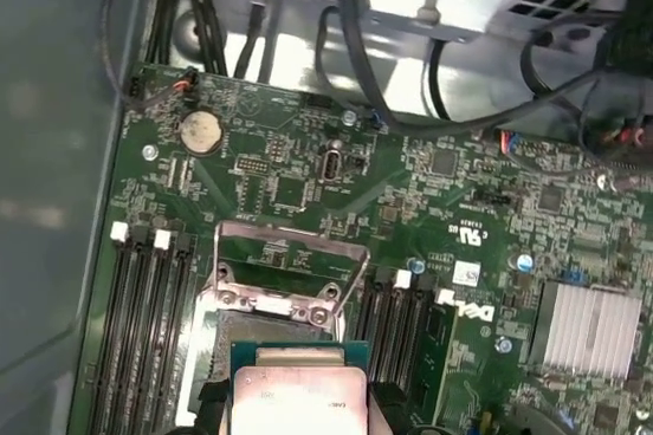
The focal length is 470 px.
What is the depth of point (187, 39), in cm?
25.1
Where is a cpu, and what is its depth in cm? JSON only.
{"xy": [298, 416], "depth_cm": 14.1}
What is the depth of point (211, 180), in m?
0.238
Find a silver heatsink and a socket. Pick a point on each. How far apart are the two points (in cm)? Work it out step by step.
Silver heatsink: at (594, 328), depth ≈ 23.1 cm
Socket: at (252, 328), depth ≈ 23.5 cm
Difference in the image plane ≈ 17.1 cm
Depth difference = 23.5 - 23.1 = 0.4 cm
Distance = √(difference in the image plane² + depth difference²) = √(17.1² + 0.4²) = 17.1 cm
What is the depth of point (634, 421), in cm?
24.6
